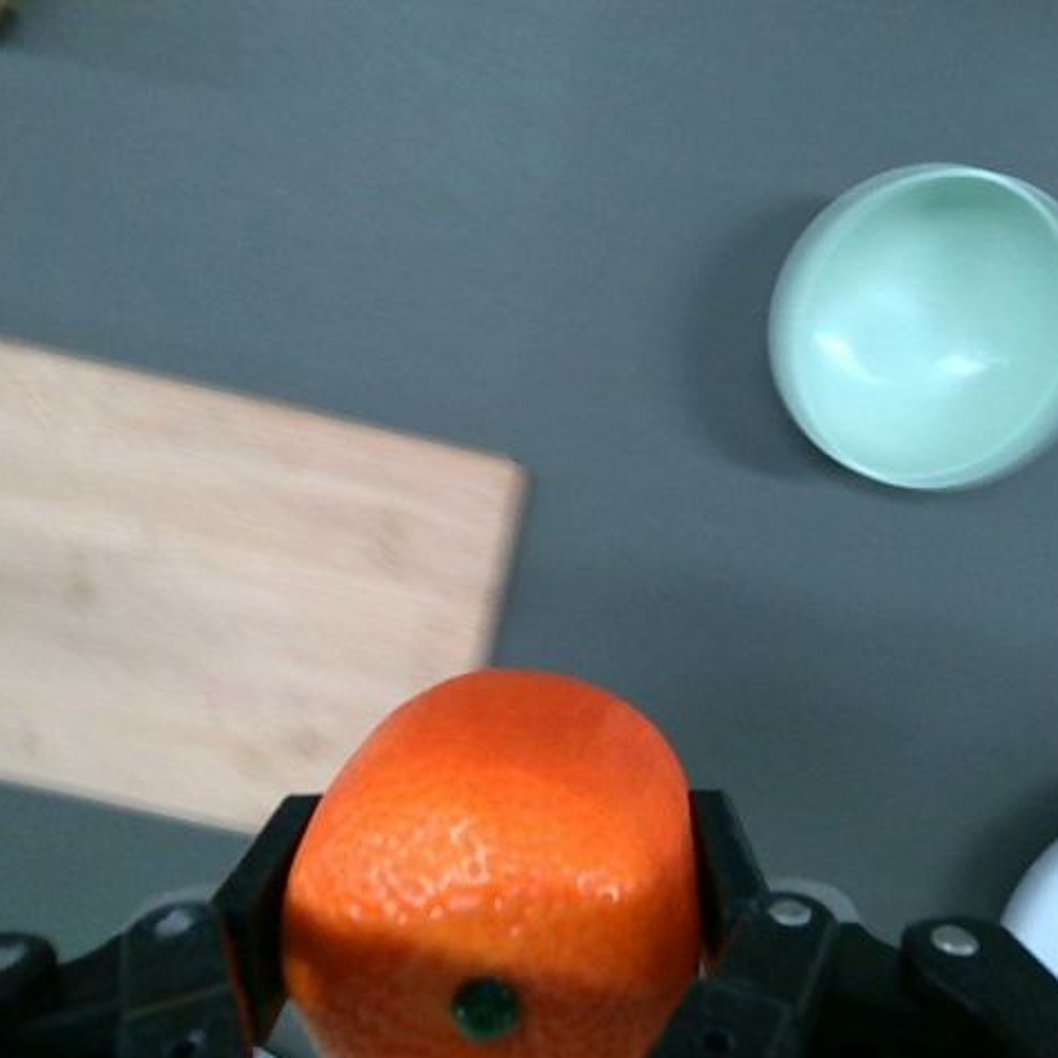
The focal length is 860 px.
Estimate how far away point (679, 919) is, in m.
0.123
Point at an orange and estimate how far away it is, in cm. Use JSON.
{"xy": [495, 897], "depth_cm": 11.4}
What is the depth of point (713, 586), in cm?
45.3
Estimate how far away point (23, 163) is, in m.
0.405
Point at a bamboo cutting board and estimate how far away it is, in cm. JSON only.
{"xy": [149, 593], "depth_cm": 44.6}
